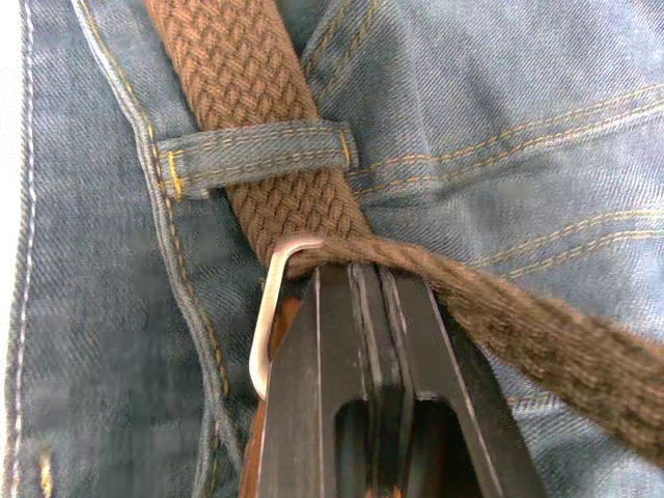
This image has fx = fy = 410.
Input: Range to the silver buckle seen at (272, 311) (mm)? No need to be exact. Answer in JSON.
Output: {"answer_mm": 78}
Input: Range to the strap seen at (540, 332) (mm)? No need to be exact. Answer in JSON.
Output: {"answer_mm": 66}
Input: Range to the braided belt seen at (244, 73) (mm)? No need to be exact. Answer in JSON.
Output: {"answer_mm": 100}
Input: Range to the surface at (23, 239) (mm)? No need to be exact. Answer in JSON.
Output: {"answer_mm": 90}
